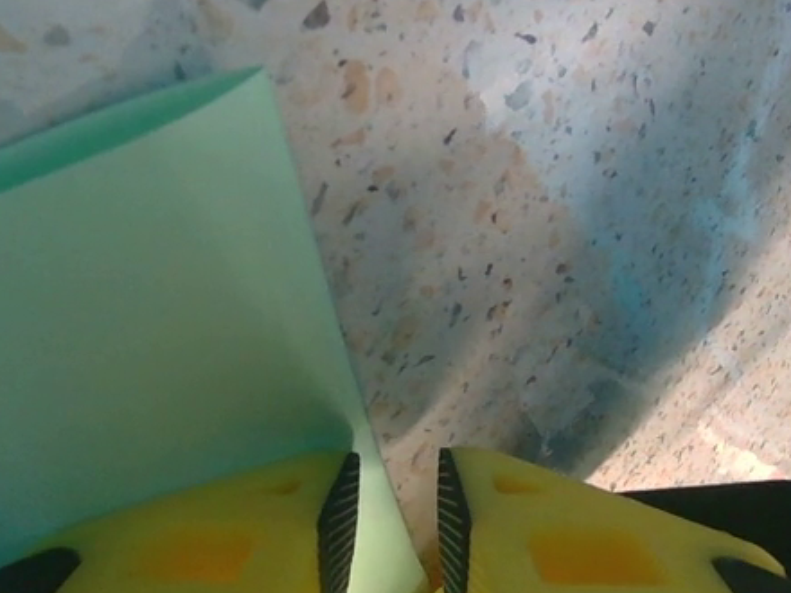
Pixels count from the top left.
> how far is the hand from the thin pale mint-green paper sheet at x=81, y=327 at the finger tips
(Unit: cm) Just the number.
5.0
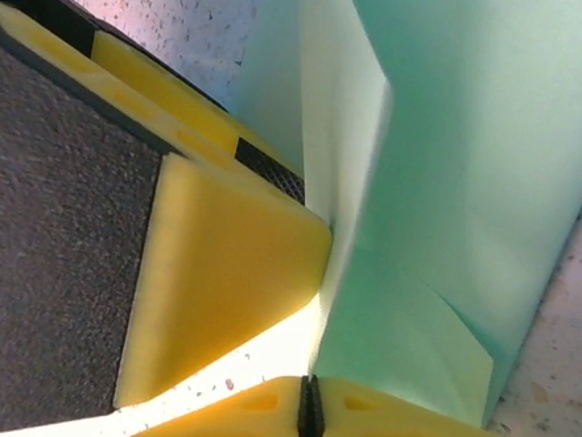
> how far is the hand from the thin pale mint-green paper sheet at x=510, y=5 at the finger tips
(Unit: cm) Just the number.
7.9
